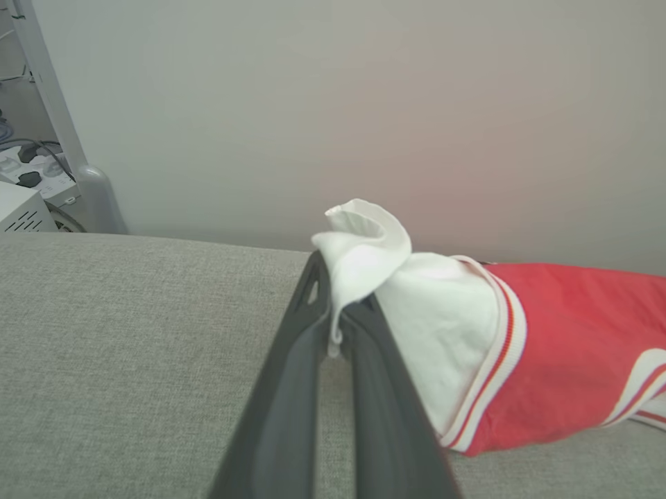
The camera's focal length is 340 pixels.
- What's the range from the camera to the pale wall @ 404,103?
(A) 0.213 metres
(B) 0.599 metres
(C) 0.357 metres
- C
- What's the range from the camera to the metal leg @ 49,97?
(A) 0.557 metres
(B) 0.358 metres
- B
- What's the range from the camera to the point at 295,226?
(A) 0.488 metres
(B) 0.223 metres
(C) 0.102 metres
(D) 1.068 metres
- A
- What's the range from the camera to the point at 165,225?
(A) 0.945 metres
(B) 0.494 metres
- B
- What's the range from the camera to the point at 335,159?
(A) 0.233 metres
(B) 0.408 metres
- B
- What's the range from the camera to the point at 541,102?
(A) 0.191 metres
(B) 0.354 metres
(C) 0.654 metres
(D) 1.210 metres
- B
